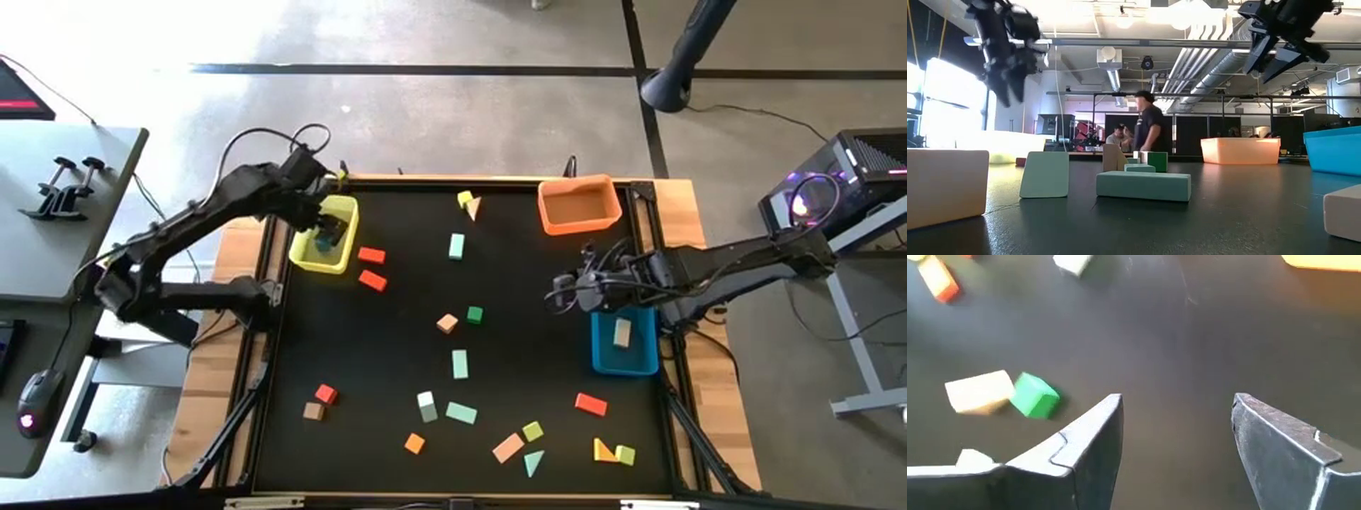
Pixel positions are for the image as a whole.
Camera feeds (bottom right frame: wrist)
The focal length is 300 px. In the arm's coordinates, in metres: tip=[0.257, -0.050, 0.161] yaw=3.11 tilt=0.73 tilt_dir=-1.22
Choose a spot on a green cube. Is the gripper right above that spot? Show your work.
Green cube: pixel (1034, 396)
Spot straight below the gripper: (1226, 432)
Offset right in the image ~ -0.181 m
Offset up in the image ~ 0.034 m
Image right, in the arm's axes = (cos(yaw), sin(yaw)) = (cos(3.11), sin(3.11)) = (-1.000, 0.032)
Image up, in the arm's axes = (-sin(yaw), cos(yaw)) = (-0.032, -1.000)
Move = offset right * image right + offset up * image up = -0.181 * (-1.000, 0.032) + 0.034 * (-0.032, -1.000) = (0.180, -0.040) m
New position = tip + move = (0.257, -0.050) + (0.180, -0.040) = (0.437, -0.090) m
Distance to move = sqrt(0.180**2 + (-0.040)**2) = 0.184 m
Lined up (within 0.02 m)? 0.184 >= 0.02, so no
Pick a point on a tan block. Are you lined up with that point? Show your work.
Tan block: pixel (979, 391)
Spot straight below the gripper: (1226, 432)
Offset right in the image ~ -0.264 m
Offset up in the image ~ 0.045 m
Image right, in the arm's axes = (cos(yaw), sin(yaw)) = (cos(3.11), sin(3.11)) = (-1.000, 0.032)
Image up, in the arm's axes = (-sin(yaw), cos(yaw)) = (-0.032, -1.000)
Move = offset right * image right + offset up * image up = -0.264 * (-1.000, 0.032) + 0.045 * (-0.032, -1.000) = (0.263, -0.053) m
New position = tip + move = (0.257, -0.050) + (0.263, -0.053) = (0.520, -0.103) m
Distance to move = sqrt(0.263**2 + (-0.053)**2) = 0.268 m
Lined up (within 0.02 m)? 0.268 >= 0.02, so no
